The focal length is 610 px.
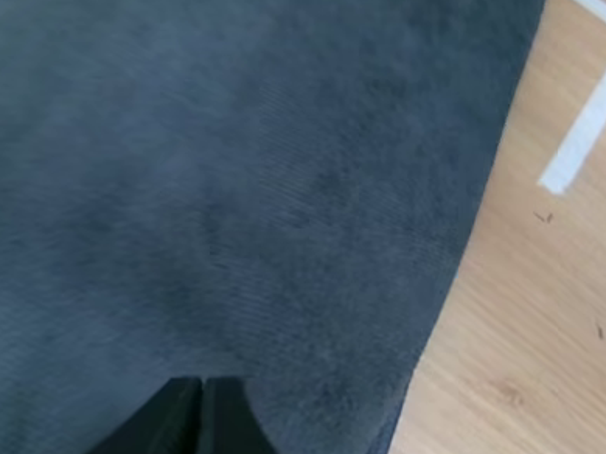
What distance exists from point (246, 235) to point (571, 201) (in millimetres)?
152

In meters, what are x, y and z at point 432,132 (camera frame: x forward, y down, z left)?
(0.241, -0.037, -0.051)

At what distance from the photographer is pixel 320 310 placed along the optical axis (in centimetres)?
20.1

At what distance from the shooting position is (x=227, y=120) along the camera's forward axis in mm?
218

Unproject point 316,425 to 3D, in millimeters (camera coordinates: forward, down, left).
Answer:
(188, 62, -4)

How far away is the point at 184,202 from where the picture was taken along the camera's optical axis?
0.663 feet

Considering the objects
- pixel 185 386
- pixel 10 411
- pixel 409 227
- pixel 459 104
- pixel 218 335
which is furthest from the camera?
pixel 459 104

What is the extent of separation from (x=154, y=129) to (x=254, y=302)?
2.76 inches

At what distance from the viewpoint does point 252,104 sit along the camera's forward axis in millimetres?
224

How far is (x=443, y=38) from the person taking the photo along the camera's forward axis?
26.3 centimetres

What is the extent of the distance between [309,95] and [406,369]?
0.350ft

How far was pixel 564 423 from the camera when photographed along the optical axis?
8.88 inches

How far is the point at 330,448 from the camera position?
18.8 centimetres

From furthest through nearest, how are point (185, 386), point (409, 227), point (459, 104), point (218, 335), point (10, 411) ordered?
point (459, 104) → point (409, 227) → point (218, 335) → point (10, 411) → point (185, 386)

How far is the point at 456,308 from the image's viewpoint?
0.764 ft

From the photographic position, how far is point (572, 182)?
0.900ft

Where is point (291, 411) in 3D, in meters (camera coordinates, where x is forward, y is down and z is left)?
(0.187, 0.058, 0.004)

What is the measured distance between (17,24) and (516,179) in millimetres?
209

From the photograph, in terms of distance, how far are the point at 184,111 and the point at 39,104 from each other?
5.0cm

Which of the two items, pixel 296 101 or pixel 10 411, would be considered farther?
pixel 296 101

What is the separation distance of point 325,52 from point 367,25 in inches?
0.98

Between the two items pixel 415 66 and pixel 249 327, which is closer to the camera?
pixel 249 327

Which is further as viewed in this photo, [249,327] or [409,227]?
[409,227]
